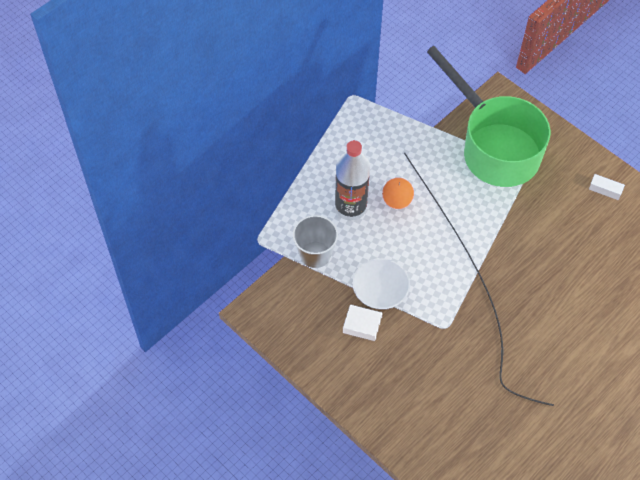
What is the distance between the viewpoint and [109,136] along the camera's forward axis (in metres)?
2.083

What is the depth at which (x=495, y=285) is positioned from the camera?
6.973 feet

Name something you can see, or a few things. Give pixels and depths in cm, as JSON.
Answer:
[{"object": "bowl", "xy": [381, 283], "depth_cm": 212.0}]

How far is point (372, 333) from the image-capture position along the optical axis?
204.3 cm

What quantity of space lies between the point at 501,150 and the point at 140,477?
1.210 metres

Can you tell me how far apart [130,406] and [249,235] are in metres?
0.546

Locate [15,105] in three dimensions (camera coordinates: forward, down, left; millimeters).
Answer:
(3255, -412, 933)

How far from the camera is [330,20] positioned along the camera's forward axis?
2.447 meters

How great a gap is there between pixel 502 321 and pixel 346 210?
15.14 inches

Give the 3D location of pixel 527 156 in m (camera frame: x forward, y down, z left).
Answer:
(2.279, -0.179, -0.445)

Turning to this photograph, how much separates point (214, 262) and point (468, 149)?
85.9 cm

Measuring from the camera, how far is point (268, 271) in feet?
7.017

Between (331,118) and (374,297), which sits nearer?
(374,297)

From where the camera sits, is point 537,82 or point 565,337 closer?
point 565,337

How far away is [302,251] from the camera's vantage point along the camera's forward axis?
6.806ft

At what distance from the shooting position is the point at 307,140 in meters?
2.755

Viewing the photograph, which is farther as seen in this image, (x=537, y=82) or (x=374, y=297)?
(x=537, y=82)

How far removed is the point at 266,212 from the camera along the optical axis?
9.339 ft
